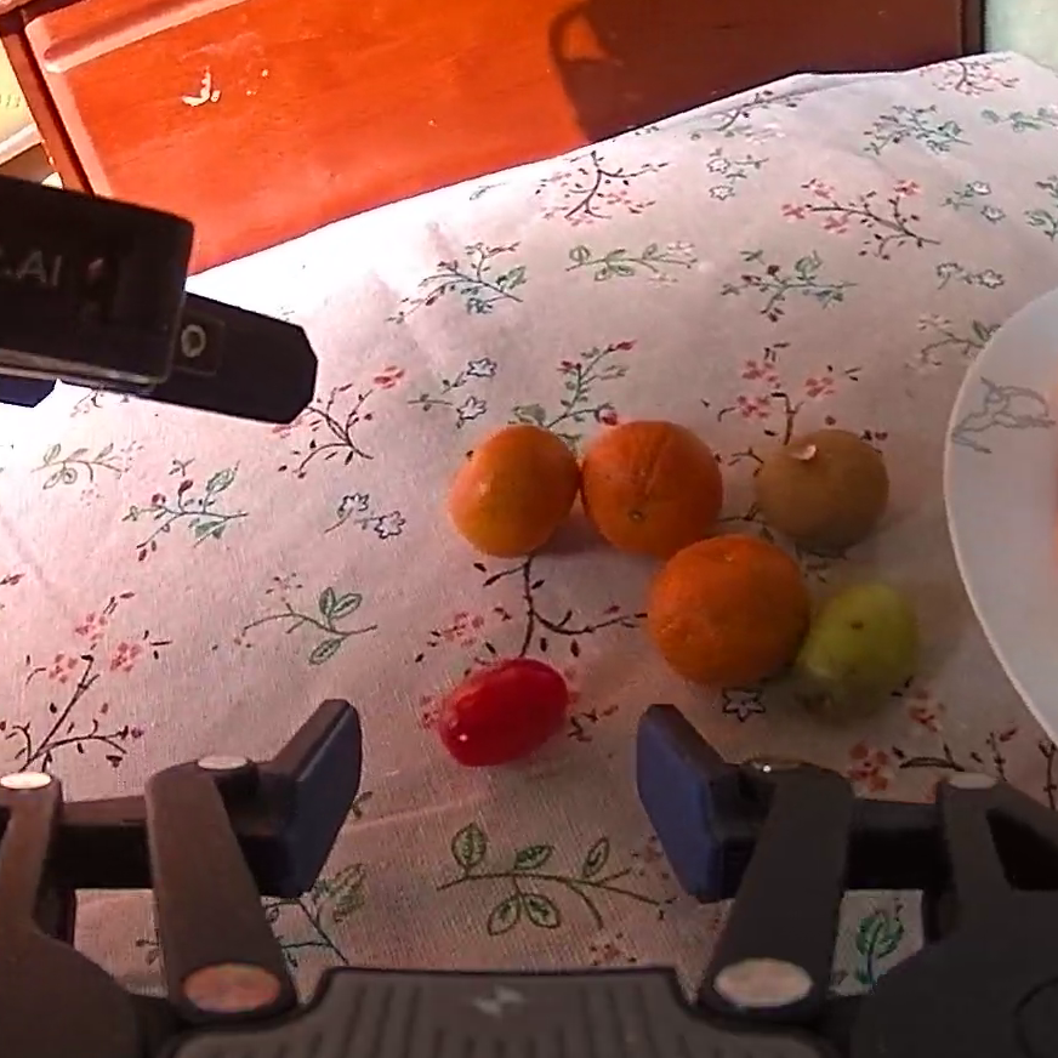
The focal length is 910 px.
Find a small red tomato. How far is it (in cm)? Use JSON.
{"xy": [504, 712], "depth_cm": 17.5}
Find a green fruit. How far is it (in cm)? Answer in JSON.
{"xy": [858, 646], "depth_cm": 16.0}
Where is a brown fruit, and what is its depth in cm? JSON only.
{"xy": [819, 487], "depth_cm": 19.1}
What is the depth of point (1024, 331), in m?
0.21
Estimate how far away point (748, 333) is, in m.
0.27
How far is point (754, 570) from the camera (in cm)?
17.2
